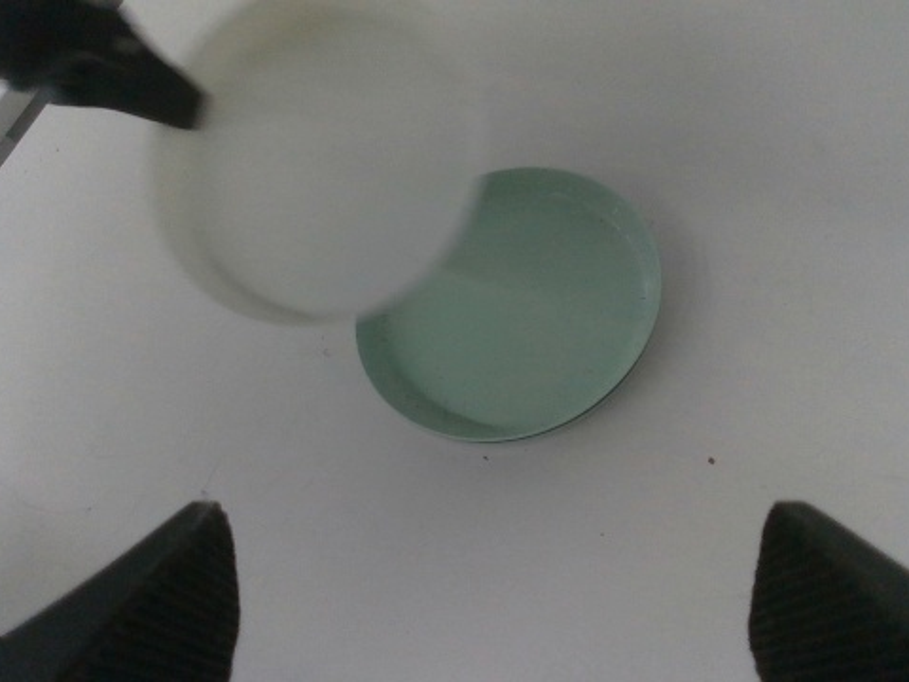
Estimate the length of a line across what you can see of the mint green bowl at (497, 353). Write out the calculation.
Actual size: about 18.5 cm
Edges: (424, 427), (622, 199)
Size in the image = sqrt((622 - 424)^2 + (427 - 199)^2) = 302 px
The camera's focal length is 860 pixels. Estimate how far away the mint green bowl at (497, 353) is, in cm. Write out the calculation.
Depth = focal length * actual size / size in the image = 860 * 18.5 / 302 = 52.7 cm
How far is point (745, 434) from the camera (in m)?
0.455
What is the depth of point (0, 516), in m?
0.571
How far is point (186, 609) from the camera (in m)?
0.099
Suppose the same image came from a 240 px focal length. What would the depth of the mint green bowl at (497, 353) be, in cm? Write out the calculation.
Depth = focal length * actual size / size in the image = 240 * 18.5 / 302 = 14.7 cm
